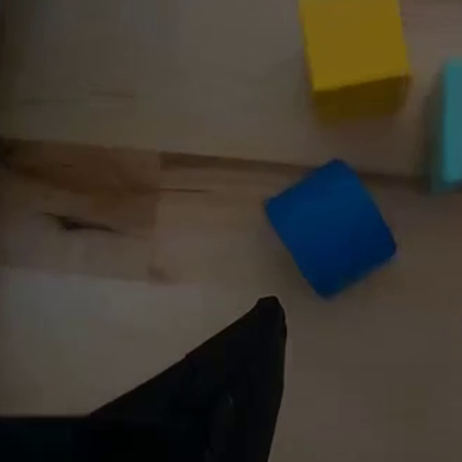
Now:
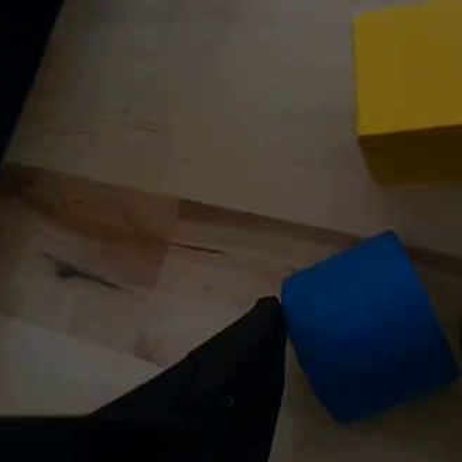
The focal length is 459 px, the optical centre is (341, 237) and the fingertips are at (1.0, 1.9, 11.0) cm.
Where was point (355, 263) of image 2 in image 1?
[318, 187]
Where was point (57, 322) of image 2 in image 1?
[70, 267]
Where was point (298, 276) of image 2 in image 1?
[275, 202]
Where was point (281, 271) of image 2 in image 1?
[259, 200]
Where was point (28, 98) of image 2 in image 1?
out of view
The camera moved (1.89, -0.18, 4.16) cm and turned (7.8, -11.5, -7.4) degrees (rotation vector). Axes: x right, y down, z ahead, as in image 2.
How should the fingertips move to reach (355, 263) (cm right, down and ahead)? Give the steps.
In image 1: (318, 187)
Lens distortion: small
Without the rotation = (318, 187) rotated by (-7.8, 11.5, 7.4) degrees = (413, 253)
Disparity in x = 413 − 355 = 58 px
Pixels from centre = 413 − 341 = 72 px
Depth = (focal length × move right − pixels from centre × move ahead) ÷ disparity = (459 × 1.89 − 72 × 4.16) ÷ 58 = (867.51 − 299.52) ÷ 58 = 567.99 ÷ 58 = 9.8 cm
Right of the camera = (x − centre x) × depth ÷ focal length = (355 − 341) × 9.8 ÷ 459 = 0.3 cm
Down from the camera = (y − centre y) × depth ÷ focal length = (263 − 237) × 9.8 ÷ 459 = 0.6 cm
From the fingertips = (right, down, depth) − fingertips = (0.3, 0.6, 9.8) − (1.0, 1.9, 11.0) = (-0.7, -1.3, -1.2) cm
Is that point where the fingertips would close? maybe
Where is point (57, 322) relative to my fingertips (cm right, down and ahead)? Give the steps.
In image 1: (70, 267)
Lens distortion: small
Without the rotation = (70, 267) rotated by (-7.8, 11.5, 7.4) degrees = (175, 298)
Disparity in x = 175 − 57 = 118 px
Pixels from centre = 175 − 341 = -166 px
Depth = (focal length × move right − pixels from centre × move ahead) ÷ disparity = (459 × 1.89 − (-166) × 4.16) ÷ 118 = (867.51 − (-690.56)) ÷ 118 = 1558.07 ÷ 118 = 13.2 cm
Right of the camera = (x − centre x) × depth ÷ focal length = (57 − 341) × 13.2 ÷ 459 = -8.2 cm
Down from the camera = (y − centre y) × depth ÷ focal length = (322 − 237) × 13.2 ÷ 459 = 2.4 cm
From the fingertips = (right, down, depth) − fingertips = (-8.2, 2.4, 13.2) − (1.0, 1.9, 11.0) = (-9.2, 0.5, 2.2) cm
Is that point where the fingertips would close? no
